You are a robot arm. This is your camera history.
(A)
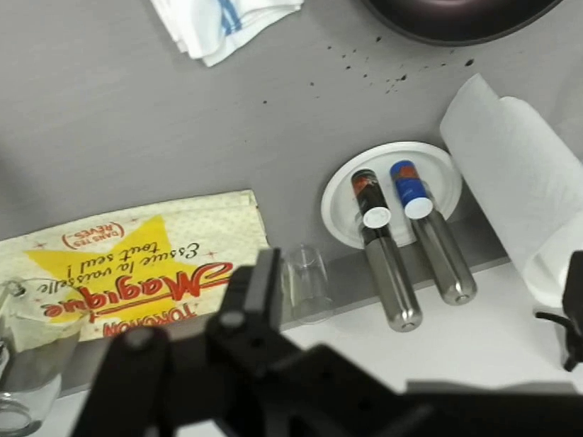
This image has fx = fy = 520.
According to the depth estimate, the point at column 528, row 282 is 515 millimetres from the camera.
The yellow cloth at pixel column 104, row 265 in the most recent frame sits 849 millimetres from the camera.
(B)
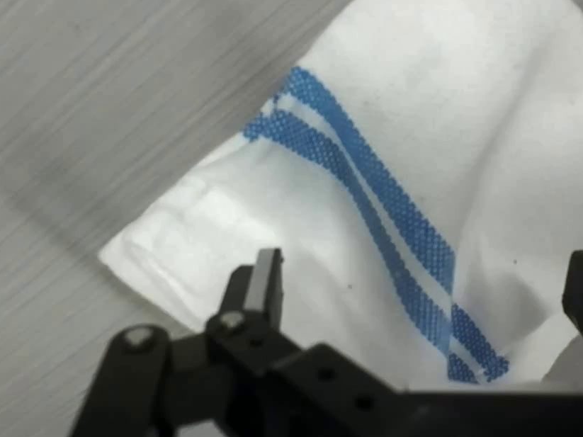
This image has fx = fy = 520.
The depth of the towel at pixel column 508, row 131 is 159 millimetres.
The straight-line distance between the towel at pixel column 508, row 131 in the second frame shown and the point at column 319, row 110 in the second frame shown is 60 millimetres.
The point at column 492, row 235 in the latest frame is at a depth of 173 millimetres.
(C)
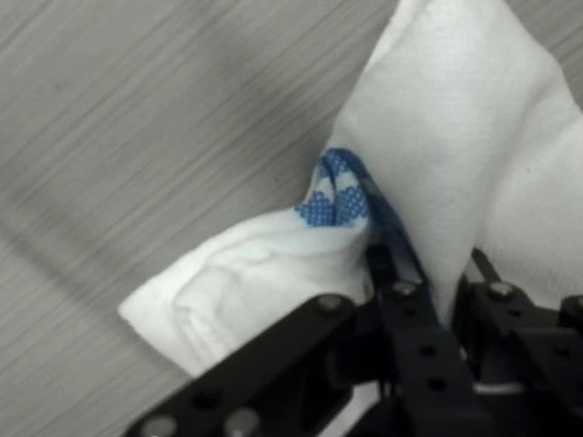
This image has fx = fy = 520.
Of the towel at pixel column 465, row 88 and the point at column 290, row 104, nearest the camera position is the towel at pixel column 465, row 88.
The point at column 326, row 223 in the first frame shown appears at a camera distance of 762 millimetres.
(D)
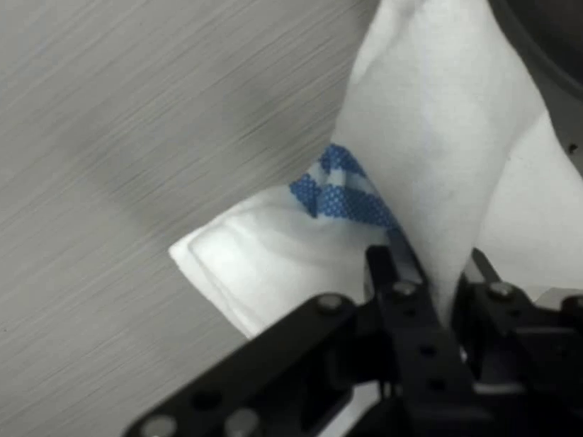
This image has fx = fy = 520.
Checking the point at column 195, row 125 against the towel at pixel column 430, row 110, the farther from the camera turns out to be the point at column 195, row 125.
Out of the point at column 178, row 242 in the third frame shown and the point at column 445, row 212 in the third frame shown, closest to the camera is the point at column 445, row 212 in the third frame shown.
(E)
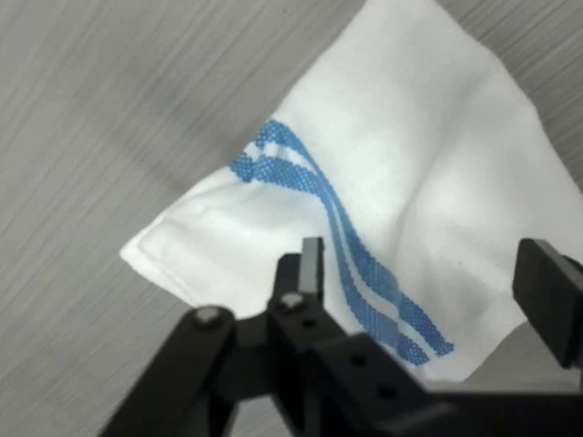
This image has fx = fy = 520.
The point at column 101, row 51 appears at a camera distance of 205 millimetres.
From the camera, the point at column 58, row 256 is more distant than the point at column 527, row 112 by 93 millimetres.
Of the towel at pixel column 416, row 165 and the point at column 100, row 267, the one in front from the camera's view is the towel at pixel column 416, row 165.
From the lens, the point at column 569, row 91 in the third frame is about 145 millimetres away.
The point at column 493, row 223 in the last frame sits 187 millimetres from the camera.
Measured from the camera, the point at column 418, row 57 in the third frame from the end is 135 millimetres away.
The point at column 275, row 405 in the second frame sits 97 millimetres from the camera.
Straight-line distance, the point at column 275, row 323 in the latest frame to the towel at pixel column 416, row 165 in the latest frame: 91 millimetres.
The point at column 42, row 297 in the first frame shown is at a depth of 887 millimetres.
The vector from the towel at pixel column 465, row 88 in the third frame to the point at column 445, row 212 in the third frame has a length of 33 millimetres.
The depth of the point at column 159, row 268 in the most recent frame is 205 millimetres.
